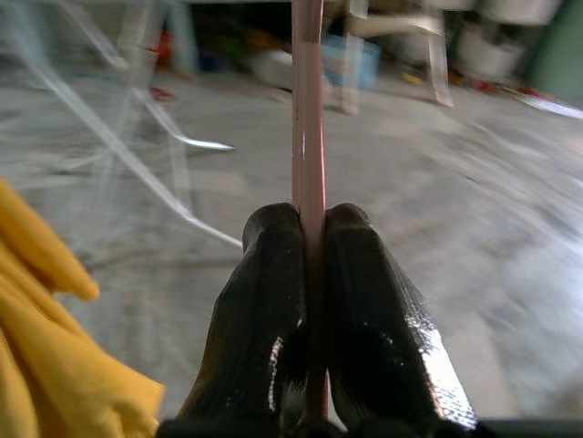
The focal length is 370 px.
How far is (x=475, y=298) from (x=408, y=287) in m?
1.05

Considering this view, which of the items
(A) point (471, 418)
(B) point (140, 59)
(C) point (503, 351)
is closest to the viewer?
(A) point (471, 418)

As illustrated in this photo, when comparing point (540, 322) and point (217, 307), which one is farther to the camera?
point (540, 322)

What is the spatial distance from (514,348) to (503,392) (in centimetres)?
12.3

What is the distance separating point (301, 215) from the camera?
0.283 ft

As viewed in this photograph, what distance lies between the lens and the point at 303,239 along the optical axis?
8.2 centimetres

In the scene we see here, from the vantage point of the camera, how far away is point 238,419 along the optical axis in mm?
62

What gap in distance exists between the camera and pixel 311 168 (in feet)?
0.30

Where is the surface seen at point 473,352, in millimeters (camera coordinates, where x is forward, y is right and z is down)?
(884, 435, 324)

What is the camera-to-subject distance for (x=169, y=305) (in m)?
0.91

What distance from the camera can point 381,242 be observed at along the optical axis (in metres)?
0.08

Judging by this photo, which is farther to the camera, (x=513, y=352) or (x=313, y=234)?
(x=513, y=352)

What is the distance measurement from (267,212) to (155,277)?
37.37 inches

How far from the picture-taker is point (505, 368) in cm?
86.5

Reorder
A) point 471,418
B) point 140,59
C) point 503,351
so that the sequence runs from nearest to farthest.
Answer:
point 471,418, point 140,59, point 503,351

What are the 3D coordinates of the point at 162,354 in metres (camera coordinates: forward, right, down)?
(0.838, -0.289, 0.310)

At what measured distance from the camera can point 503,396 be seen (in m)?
0.82

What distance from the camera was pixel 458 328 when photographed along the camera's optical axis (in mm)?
923

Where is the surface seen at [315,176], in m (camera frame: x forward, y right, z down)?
(0.090, 0.006, -0.010)

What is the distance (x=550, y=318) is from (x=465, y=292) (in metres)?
0.22

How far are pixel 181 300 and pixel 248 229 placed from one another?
35.27 inches

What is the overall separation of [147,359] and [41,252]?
62.5 centimetres
